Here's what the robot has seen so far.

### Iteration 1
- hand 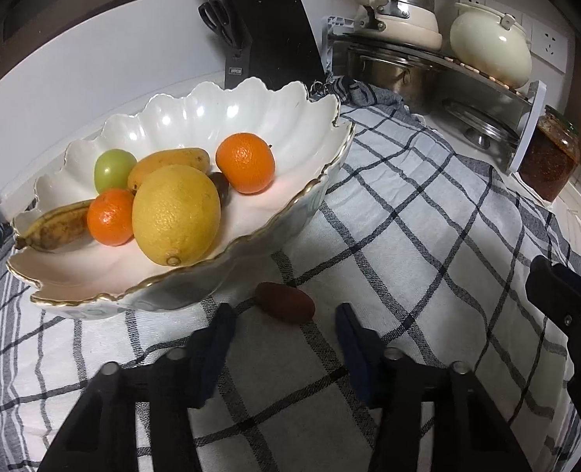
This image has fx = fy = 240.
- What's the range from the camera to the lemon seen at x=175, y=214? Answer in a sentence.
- In this image, the depth of the lemon seen at x=175, y=214 is roughly 0.110 metres.
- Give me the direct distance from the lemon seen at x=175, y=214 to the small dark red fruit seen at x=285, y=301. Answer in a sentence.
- Measured in 3D, the distance from the lemon seen at x=175, y=214 to the small dark red fruit seen at x=285, y=301 is 0.071 metres.
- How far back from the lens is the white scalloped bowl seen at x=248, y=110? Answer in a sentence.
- From the lens, the white scalloped bowl seen at x=248, y=110 is about 0.239 metres away.
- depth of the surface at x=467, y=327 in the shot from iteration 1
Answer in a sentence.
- The surface at x=467, y=327 in the shot from iteration 1 sits 0.115 metres from the camera.
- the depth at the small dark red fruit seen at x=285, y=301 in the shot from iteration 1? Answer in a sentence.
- Measured from the camera, the small dark red fruit seen at x=285, y=301 in the shot from iteration 1 is 0.119 metres away.

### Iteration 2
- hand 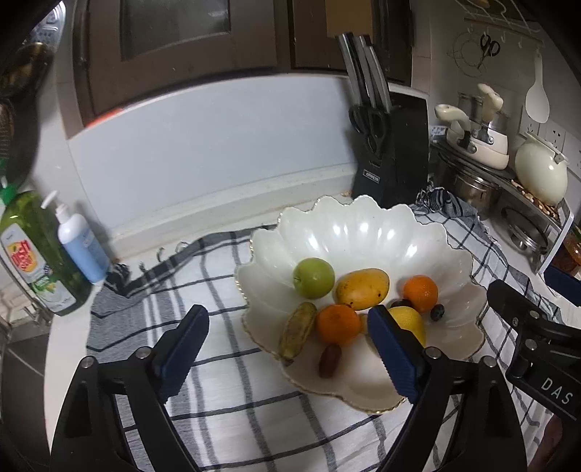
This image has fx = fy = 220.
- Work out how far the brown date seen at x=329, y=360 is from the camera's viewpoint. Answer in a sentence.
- As far as I can tell, the brown date seen at x=329, y=360 is 0.183 metres from the camera.
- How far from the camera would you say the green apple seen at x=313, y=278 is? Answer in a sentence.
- The scene depth at the green apple seen at x=313, y=278 is 0.242 metres.
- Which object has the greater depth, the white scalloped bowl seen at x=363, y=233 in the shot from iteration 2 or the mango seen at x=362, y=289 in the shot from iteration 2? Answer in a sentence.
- When the white scalloped bowl seen at x=363, y=233 in the shot from iteration 2 and the mango seen at x=362, y=289 in the shot from iteration 2 are compared by camera distance, the farther is the white scalloped bowl.
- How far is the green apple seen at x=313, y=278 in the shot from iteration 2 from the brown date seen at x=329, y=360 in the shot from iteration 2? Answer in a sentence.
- A straight line from the green apple seen at x=313, y=278 in the shot from iteration 2 to the brown date seen at x=329, y=360 in the shot from iteration 2 would be 0.092 metres long.
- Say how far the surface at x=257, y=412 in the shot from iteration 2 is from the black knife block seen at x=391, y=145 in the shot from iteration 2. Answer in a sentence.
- A string stretched from the surface at x=257, y=412 in the shot from iteration 2 to the black knife block seen at x=391, y=145 in the shot from iteration 2 would measure 0.409 metres.
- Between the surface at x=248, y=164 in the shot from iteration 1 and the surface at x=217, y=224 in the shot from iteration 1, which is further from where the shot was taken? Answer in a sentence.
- Depth comparison of the surface at x=217, y=224 in the shot from iteration 1 and the surface at x=248, y=164 in the shot from iteration 1: the farther is the surface at x=248, y=164 in the shot from iteration 1.
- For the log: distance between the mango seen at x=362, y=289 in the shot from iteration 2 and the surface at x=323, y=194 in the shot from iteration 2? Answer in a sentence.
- The 3D distance between the mango seen at x=362, y=289 in the shot from iteration 2 and the surface at x=323, y=194 in the shot from iteration 2 comes to 0.269 metres.
